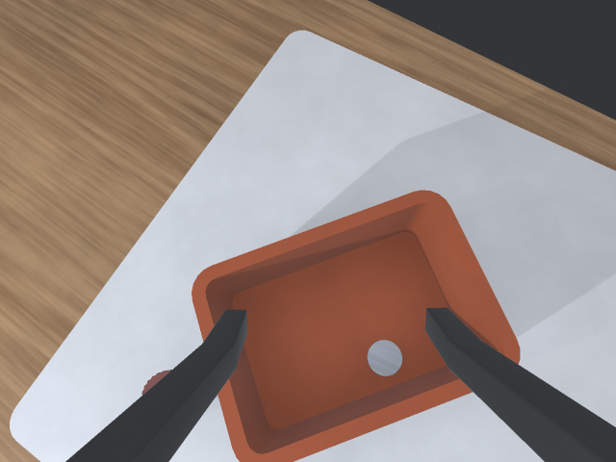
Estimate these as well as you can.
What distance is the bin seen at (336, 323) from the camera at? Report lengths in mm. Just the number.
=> 250
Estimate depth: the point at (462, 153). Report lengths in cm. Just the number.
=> 28.0
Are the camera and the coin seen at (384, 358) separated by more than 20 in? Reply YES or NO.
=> NO
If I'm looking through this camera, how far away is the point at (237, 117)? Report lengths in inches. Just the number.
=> 11.8
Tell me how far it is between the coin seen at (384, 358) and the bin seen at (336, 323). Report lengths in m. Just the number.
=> 0.036
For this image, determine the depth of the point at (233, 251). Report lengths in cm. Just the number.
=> 27.1
